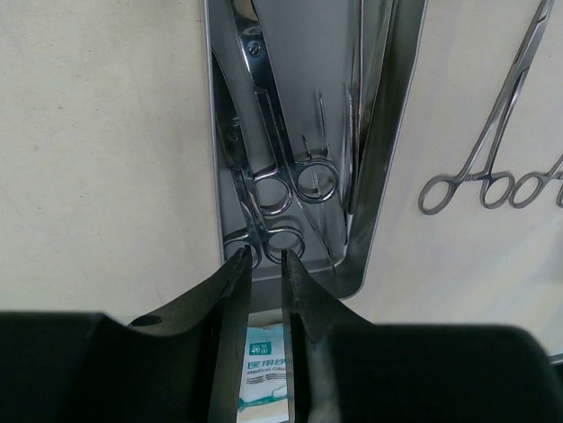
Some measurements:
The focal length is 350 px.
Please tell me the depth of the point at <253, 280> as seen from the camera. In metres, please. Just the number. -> 0.231
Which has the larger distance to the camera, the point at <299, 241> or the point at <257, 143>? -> point at <299, 241>
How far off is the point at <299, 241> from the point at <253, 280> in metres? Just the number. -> 0.041
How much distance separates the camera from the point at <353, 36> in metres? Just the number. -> 0.165
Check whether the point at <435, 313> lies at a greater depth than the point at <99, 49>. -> yes
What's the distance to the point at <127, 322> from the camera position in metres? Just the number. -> 0.226
